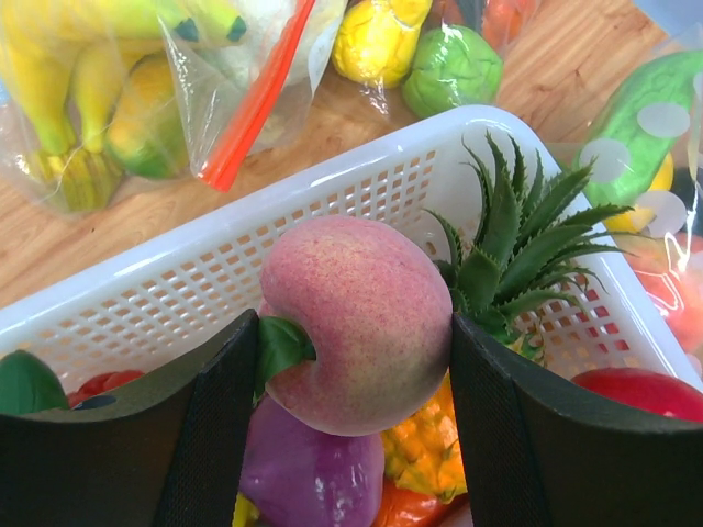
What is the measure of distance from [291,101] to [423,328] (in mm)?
185

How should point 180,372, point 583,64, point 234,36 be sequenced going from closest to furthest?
point 180,372 → point 234,36 → point 583,64

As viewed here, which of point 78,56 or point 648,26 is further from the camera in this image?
point 648,26

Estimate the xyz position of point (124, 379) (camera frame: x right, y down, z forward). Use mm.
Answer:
(-132, 64, 240)

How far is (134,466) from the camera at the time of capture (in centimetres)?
6.2

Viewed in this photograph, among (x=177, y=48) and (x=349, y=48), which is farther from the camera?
(x=349, y=48)

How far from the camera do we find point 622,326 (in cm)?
22.4

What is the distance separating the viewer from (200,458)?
88 millimetres

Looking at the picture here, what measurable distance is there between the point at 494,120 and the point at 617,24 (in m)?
0.270

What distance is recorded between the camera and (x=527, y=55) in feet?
1.221

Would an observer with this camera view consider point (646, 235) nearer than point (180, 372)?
No

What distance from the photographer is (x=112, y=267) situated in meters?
0.199

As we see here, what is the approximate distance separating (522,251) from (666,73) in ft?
0.516

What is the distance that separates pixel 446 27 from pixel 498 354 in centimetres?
27.0

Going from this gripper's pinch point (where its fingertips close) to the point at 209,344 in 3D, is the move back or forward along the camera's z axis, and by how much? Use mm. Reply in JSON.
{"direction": "back", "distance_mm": 36}

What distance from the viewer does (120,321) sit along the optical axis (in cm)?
22.8

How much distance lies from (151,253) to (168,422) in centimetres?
14.9

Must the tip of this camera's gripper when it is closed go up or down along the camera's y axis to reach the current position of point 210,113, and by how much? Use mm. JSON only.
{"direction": "up", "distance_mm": 86}

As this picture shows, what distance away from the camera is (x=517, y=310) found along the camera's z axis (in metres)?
0.209

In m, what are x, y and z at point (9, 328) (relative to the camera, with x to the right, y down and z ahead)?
(-0.157, 0.028, 0.190)

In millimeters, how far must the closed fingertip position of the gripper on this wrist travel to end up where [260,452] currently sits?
76

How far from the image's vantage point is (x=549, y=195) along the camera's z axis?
0.197 meters

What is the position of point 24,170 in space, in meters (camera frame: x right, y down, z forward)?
(-0.203, -0.058, 0.257)

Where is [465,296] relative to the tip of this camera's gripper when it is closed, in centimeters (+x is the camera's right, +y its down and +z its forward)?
(5.4, -0.5, 6.5)

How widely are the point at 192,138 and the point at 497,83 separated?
0.746ft

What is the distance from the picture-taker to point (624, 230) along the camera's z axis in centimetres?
23.2

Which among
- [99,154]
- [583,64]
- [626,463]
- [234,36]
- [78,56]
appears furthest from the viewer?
[583,64]
